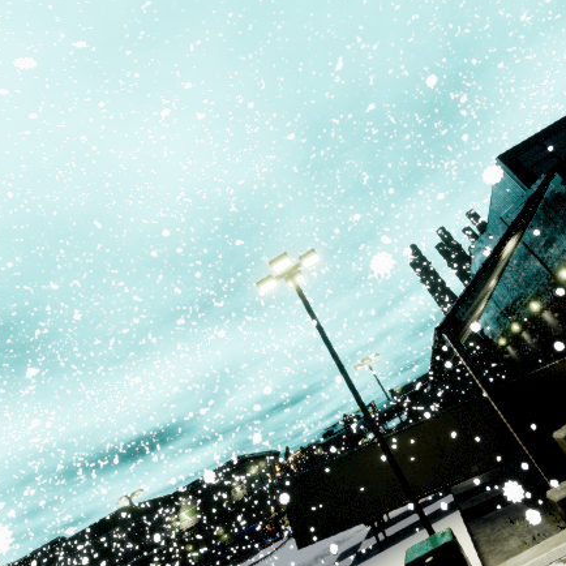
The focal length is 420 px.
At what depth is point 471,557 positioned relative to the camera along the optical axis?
12122 millimetres

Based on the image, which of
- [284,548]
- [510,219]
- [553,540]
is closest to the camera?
[553,540]

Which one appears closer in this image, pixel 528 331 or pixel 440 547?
pixel 440 547

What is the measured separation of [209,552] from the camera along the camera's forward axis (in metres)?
68.2

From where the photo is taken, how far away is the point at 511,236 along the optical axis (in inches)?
514

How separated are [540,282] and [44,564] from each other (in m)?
90.3

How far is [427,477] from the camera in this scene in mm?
19051

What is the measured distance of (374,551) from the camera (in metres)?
19.8

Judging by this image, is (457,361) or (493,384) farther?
(457,361)

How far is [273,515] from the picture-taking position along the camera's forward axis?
83.4m

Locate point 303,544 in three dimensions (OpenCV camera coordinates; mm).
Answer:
(921, 11474, 19768)

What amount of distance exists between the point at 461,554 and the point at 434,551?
0.55 meters

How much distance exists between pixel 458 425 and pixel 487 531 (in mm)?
4309

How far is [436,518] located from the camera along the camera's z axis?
19202 mm

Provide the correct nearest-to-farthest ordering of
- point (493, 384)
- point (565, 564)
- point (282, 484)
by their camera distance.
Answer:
point (565, 564) → point (282, 484) → point (493, 384)

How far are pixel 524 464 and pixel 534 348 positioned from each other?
1938 centimetres

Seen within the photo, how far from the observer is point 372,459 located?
19905 mm

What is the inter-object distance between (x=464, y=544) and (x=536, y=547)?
9.37 feet

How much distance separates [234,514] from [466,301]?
83.0 meters

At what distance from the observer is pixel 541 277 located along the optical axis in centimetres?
1864

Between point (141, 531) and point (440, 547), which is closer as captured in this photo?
point (440, 547)

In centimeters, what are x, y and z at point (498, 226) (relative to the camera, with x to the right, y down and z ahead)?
(1028, -280, 1959)

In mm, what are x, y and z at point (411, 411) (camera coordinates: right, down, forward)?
(23278, 22646, 77751)
